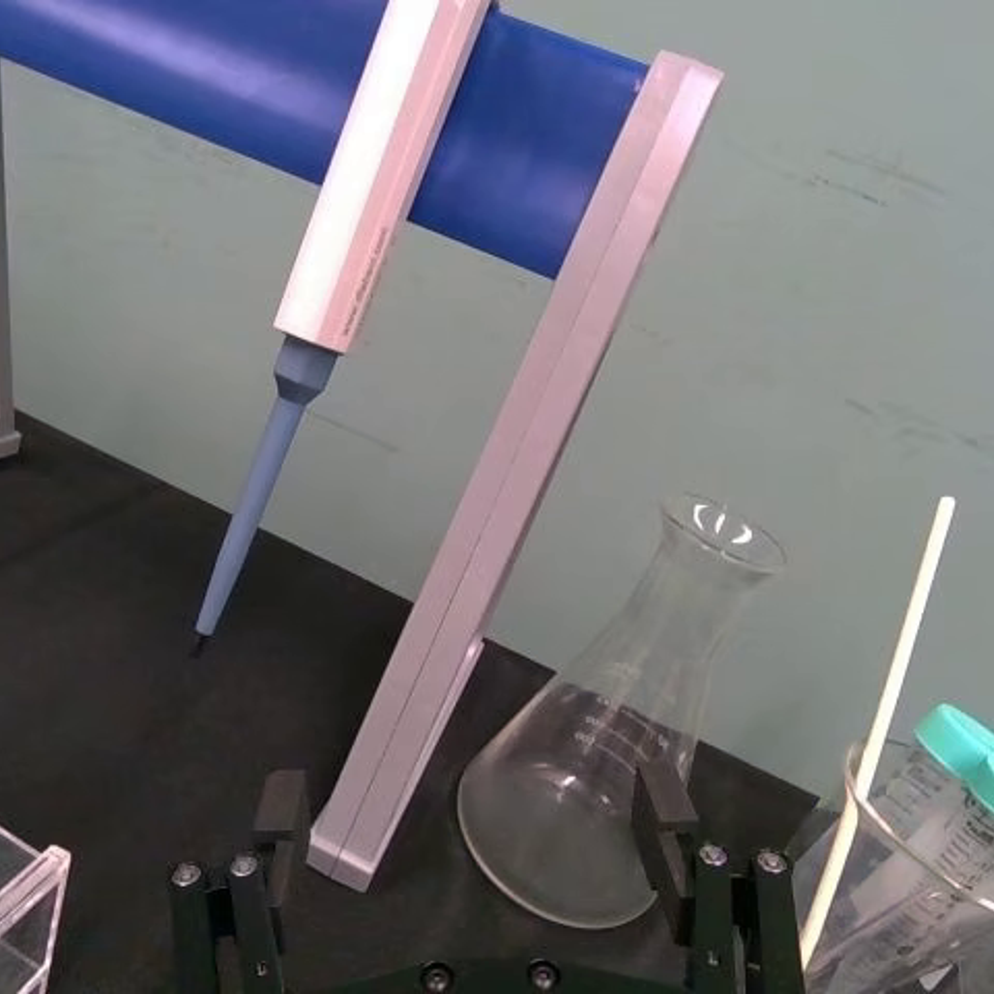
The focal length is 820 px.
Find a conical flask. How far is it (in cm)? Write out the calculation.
Position in the image: (549, 787)
Opposite edges: (530, 907), (691, 496)
Apparent size = sqrt((691 - 530)^2 + (907 - 496)^2) = 441 px
Real size: about 15.3 cm
Depth = focal length * real size / apparent size = 820 * 15.3 / 441 = 28.4 cm
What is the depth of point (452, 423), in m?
0.689
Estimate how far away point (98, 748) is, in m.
0.295
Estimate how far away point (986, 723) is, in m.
0.614
